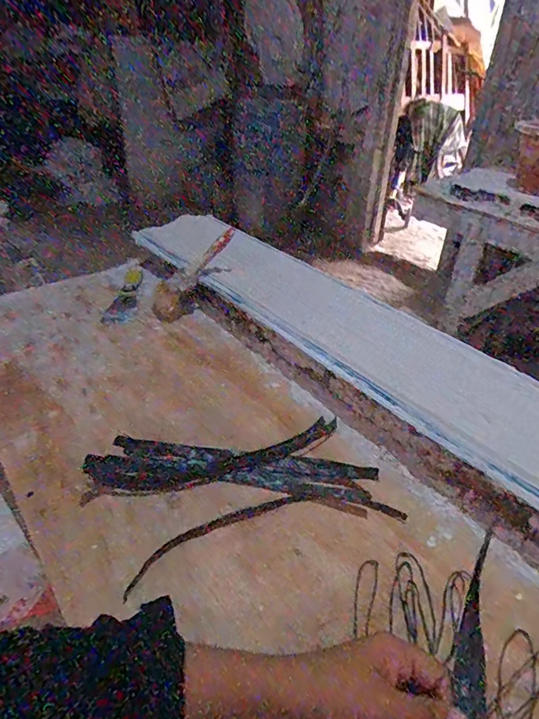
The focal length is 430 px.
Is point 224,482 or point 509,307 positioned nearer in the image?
point 224,482

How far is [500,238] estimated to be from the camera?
1.222 metres

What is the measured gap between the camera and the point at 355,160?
2.395 m

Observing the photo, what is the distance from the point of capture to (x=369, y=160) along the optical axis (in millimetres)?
2359

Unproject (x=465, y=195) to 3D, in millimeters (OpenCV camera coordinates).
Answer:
(572, -477, 1247)

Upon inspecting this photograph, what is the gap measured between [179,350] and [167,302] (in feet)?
0.335

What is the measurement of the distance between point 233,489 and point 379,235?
244.6cm

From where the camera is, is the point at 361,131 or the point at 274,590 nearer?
the point at 274,590

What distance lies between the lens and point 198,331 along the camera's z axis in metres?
0.709

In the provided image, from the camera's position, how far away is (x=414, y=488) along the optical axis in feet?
1.581

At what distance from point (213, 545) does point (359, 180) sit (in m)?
2.432

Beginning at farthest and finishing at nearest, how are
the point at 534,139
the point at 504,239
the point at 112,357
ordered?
1. the point at 504,239
2. the point at 534,139
3. the point at 112,357

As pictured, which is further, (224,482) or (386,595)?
(224,482)

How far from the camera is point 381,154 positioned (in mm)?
2270

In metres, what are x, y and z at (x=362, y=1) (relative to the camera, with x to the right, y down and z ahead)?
(0.415, -1.604, 1.914)

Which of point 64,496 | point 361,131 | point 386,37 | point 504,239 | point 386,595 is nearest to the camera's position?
point 386,595

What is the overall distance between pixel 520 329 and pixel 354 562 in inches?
42.89

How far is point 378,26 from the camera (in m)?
2.047

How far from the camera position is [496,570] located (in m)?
0.405

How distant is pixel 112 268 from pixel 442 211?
1.006 metres

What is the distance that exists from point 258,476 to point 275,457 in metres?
0.032

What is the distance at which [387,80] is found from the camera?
82.24 inches

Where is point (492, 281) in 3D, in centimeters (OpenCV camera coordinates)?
(66.4, -23.3, 127.1)
